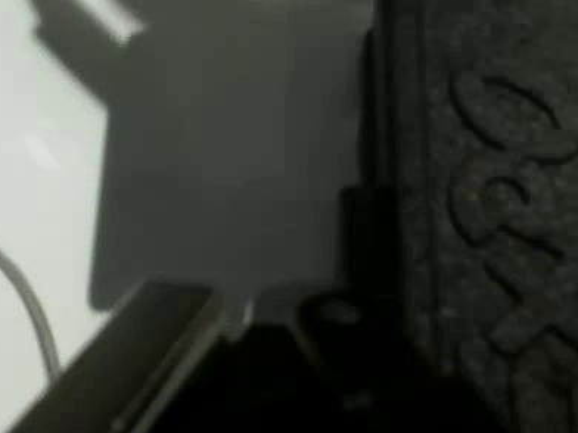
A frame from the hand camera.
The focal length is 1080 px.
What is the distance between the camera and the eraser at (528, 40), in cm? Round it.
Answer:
17cm
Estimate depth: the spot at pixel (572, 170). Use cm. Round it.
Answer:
15cm
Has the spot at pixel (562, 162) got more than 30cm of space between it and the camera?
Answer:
No
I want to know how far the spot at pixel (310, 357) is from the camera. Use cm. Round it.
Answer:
12cm
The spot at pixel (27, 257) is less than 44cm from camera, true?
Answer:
Yes
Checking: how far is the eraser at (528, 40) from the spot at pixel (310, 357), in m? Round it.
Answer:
0.07m
